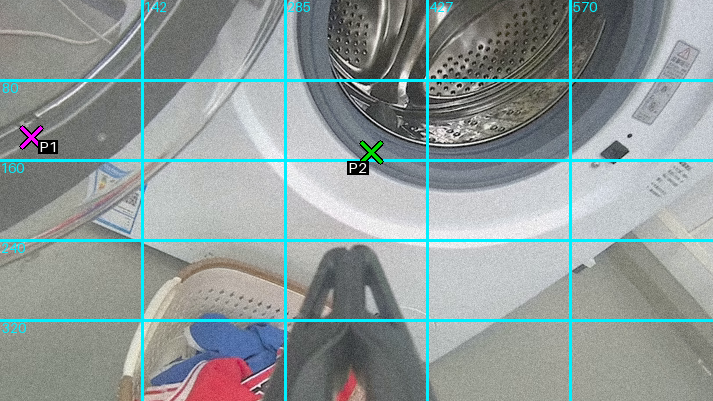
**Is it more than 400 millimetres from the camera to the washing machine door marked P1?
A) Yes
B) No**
B

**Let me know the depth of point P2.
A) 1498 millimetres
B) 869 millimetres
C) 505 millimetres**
C

